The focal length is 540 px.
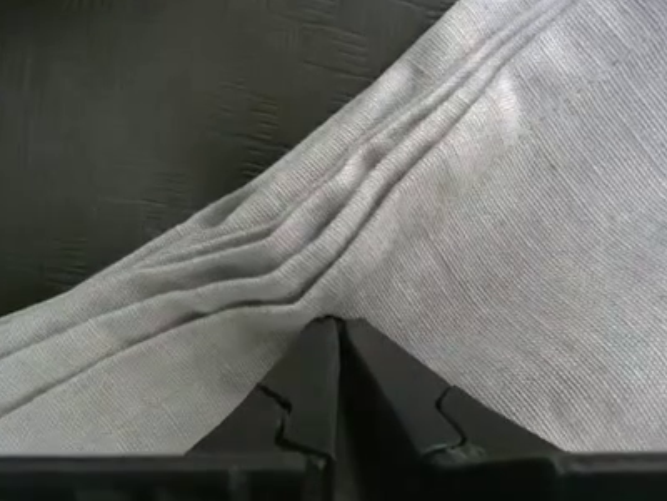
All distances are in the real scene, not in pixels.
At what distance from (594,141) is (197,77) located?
3.07 inches

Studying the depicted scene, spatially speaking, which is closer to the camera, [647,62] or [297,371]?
[297,371]

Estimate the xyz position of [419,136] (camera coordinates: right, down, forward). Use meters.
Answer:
(0.016, -0.021, 0.104)

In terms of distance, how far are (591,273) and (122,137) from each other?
0.095 m

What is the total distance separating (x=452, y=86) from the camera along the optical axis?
105 mm

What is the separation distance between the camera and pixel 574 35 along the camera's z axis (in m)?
0.108

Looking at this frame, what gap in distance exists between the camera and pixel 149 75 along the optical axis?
0.102 meters

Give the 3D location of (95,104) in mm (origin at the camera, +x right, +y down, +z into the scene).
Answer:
(-45, -28, 101)

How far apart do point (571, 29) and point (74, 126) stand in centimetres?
9.7

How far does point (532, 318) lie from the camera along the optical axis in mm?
109

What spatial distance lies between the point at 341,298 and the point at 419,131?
1.37 inches

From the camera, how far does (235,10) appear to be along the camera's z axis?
0.338 ft

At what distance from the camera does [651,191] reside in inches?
4.38

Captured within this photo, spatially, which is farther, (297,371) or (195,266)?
(195,266)

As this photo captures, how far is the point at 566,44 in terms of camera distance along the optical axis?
0.352 feet

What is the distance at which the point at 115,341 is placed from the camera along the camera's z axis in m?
0.100

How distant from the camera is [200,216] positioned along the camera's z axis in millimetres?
103

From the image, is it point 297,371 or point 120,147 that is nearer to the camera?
point 297,371

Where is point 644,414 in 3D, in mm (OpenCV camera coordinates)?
(62, 33, 113)

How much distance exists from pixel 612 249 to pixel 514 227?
0.069ft
